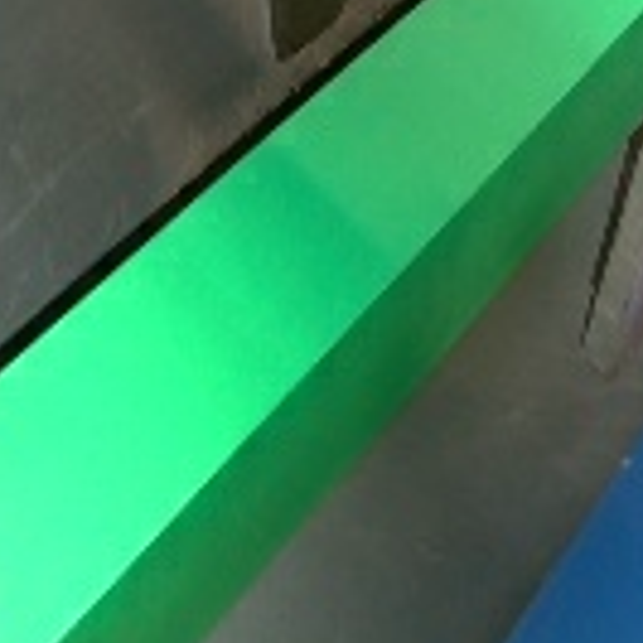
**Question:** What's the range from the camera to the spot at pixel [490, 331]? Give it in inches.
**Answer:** 6.8 inches

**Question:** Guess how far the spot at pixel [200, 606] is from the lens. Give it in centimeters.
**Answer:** 13.8 centimeters

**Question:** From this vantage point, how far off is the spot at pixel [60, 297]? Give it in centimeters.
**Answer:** 17.7 centimeters

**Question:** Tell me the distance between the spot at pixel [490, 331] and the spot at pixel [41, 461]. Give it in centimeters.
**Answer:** 9.7 centimeters

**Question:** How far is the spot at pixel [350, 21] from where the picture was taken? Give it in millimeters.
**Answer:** 203 millimeters

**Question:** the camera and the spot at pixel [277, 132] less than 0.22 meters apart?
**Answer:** yep

